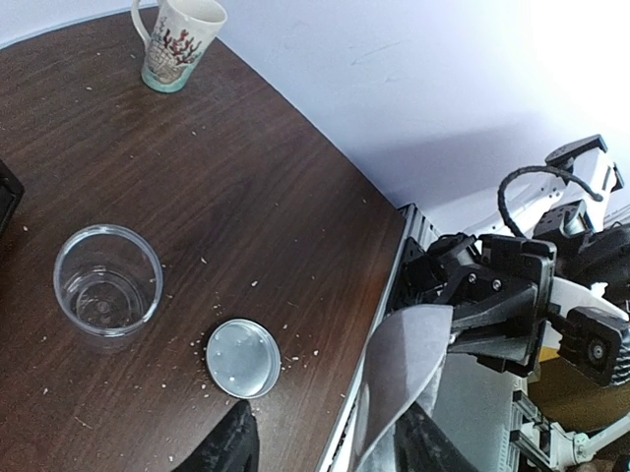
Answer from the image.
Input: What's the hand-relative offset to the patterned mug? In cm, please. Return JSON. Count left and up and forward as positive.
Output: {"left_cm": 17.7, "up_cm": 20.2, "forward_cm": 35.2}
